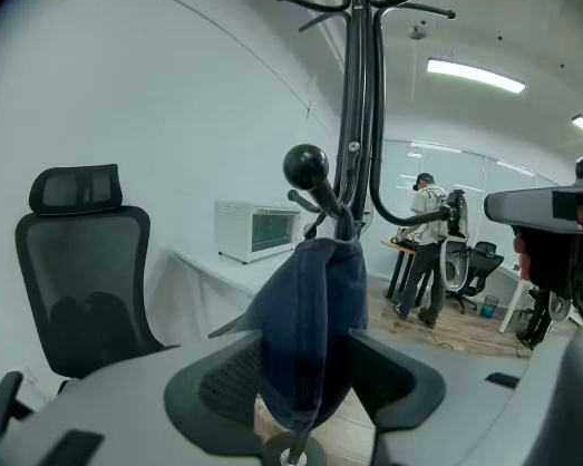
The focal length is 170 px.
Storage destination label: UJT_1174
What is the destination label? The destination label is UJT_1174.
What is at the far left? A black mesh office chair
Could you estimate how far the black metal coat stand near column 355, row 102 is from the camera? Reply in plain English. Roughly 0.164 meters from the viewpoint.
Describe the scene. A gripper is at a dark blue fabric item hanging on a black stand in a white-walled office. A mesh office chair is on the left, and a white oven-like appliance sits on a white table behind. In the background, a person in a cap stands near a desk and more office chairs.
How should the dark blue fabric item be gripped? Close the jaws gently on the cloth and lift it clear of the hook before pulling it away.
What's the camera depth reading for the spot at column 275, row 125? Reply in plain English. The camera is 1.421 meters from the spot at column 275, row 125.
